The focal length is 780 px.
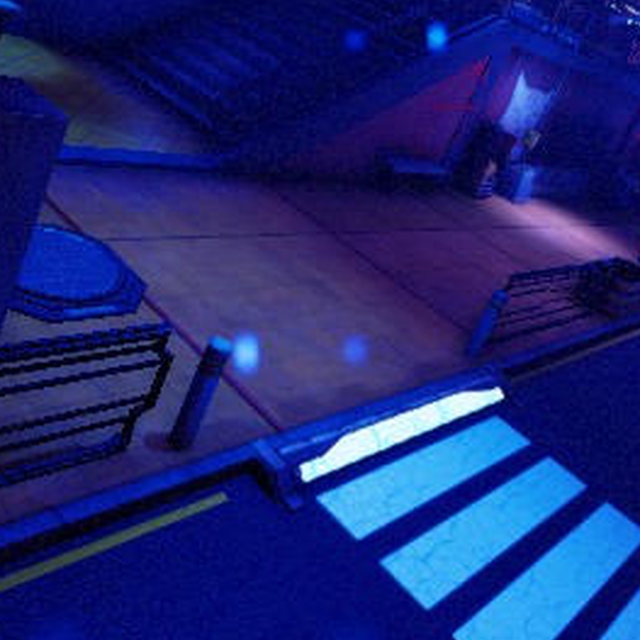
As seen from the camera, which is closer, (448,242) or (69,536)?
(69,536)

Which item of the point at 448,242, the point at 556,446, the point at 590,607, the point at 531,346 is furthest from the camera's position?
the point at 448,242

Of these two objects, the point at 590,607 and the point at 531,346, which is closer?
the point at 590,607

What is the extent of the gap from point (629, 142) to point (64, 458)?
90.4 ft

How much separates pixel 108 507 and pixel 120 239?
15.7ft

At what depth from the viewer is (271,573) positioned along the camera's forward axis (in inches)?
270

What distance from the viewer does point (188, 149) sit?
14513mm

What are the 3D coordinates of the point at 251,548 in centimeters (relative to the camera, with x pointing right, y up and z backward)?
(-54, -180, -700)

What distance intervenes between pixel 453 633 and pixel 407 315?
562 centimetres

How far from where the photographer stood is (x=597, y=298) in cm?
1548

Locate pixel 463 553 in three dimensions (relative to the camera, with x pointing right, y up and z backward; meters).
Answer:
(1.41, -2.15, -8.03)

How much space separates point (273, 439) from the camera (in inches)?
317

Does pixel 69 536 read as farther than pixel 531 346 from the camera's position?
No

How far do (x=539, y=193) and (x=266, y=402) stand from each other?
723 inches

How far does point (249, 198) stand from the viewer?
543 inches

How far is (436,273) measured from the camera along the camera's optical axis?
1419 centimetres

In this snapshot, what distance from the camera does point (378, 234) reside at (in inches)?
584

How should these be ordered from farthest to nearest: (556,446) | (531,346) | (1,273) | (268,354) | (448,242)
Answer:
(448,242) → (531,346) → (556,446) → (268,354) → (1,273)

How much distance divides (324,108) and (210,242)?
530 centimetres

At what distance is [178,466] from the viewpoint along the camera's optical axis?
7200 millimetres

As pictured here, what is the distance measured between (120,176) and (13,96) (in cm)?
703

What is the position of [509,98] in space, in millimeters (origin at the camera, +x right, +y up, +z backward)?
(5387, 6332, -20988)

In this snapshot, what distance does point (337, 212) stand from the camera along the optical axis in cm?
1501
